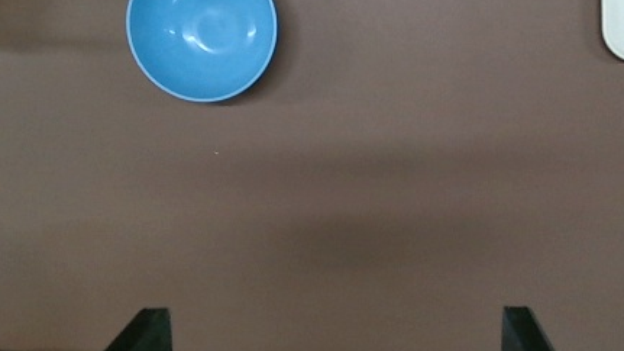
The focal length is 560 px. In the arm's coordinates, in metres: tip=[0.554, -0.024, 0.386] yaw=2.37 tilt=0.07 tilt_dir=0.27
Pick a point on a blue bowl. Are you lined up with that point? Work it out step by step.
Blue bowl: pixel (203, 26)
Going straight down, the gripper lands at: (377, 109)
Offset right in the image ≈ -0.164 m
Offset up in the image ≈ 0.084 m
Image right, in the arm's axes = (cos(yaw), sin(yaw)) = (cos(2.37), sin(2.37)) = (-0.717, 0.697)
Image up, in the arm's axes = (-sin(yaw), cos(yaw)) = (-0.697, -0.717)
Move = offset right · image right + offset up · image up = -0.164 · (-0.717, 0.697) + 0.084 · (-0.697, -0.717) = (0.059, -0.175) m
Target = tip + move = (0.554, -0.024) + (0.059, -0.175) = (0.613, -0.199) m
Distance to move = √(0.059² + (-0.175)²) = 0.185 m
Lined up (within 0.02 m)? 0.185 ≥ 0.02, so no
